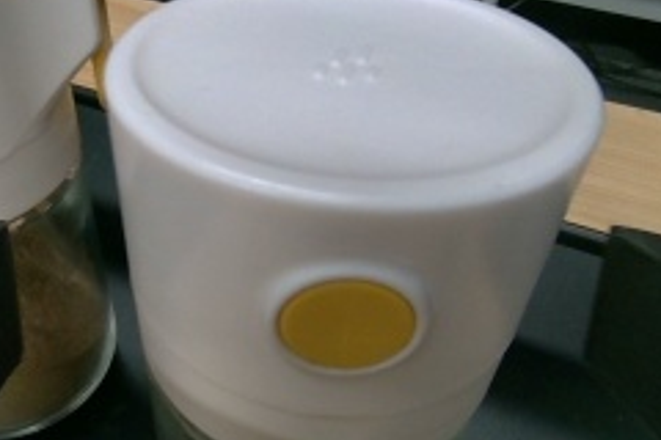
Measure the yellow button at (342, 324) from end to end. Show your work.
Actual span ≈ 1.4 cm
Opposite edges: (279, 324), (414, 324)
Span in the image = 414 − 279 = 135 px
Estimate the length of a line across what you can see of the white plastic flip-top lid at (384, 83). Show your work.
Actual span ≈ 5.6 cm
Opposite edges: (108, 69), (598, 94)
Span in the image = √((598 − 108)² + (94 − 69)²) = 491 px
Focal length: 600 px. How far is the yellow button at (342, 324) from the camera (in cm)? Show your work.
Distance = focal length × actual span ÷ span in the image = 600 × 1.4 ÷ 135 = 6.2 cm
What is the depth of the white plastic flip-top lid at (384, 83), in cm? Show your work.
Distance = focal length × actual span ÷ span in the image = 600 × 5.6 ÷ 491 = 6.8 cm
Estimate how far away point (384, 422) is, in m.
0.074
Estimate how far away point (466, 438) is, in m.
0.173
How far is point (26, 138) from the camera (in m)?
0.114
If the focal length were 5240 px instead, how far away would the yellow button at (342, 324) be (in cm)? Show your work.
Distance = focal length × actual span ÷ span in the image = 5240 × 1.4 ÷ 135 = 54.3 cm
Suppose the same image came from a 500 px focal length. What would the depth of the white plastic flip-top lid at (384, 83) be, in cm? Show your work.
Distance = focal length × actual span ÷ span in the image = 500 × 5.6 ÷ 491 = 5.7 cm
